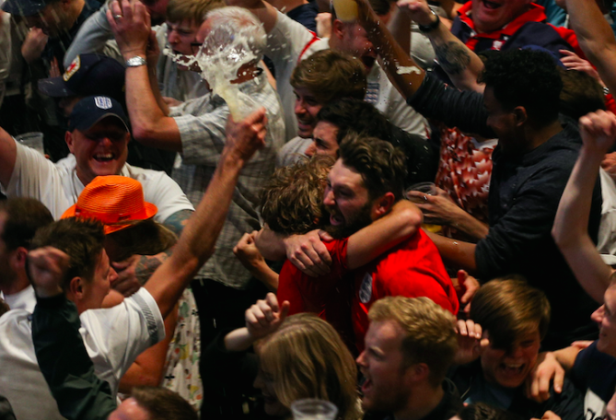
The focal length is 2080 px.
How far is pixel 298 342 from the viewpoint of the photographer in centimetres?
660

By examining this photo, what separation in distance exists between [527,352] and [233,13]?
3723 mm

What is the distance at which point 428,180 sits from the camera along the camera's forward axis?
9.81 m

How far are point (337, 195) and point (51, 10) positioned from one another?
5237mm

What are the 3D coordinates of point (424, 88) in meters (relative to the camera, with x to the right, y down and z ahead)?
(0.52, -0.54, 9.26)

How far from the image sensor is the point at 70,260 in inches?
275

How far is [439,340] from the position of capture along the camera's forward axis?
6.69m

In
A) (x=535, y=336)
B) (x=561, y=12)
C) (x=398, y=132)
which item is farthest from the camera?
(x=561, y=12)

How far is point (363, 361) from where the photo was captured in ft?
22.3

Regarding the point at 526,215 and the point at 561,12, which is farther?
the point at 561,12

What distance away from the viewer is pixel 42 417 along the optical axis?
23.1 ft

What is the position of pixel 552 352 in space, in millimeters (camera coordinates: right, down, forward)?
(889, 517, 7549)

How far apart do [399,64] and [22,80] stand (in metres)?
4.28

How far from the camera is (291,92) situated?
10.8 m

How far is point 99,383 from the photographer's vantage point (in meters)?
6.78

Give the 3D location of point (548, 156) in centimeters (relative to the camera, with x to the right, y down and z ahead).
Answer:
(95, -21, 823)

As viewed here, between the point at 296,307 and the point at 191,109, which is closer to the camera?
the point at 296,307

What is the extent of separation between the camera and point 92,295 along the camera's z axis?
7.32 metres

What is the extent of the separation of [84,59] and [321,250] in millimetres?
3671

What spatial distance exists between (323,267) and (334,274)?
0.55ft

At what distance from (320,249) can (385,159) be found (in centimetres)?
43

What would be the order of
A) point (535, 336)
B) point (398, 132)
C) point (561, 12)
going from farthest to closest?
point (561, 12), point (398, 132), point (535, 336)

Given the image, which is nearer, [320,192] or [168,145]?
[320,192]
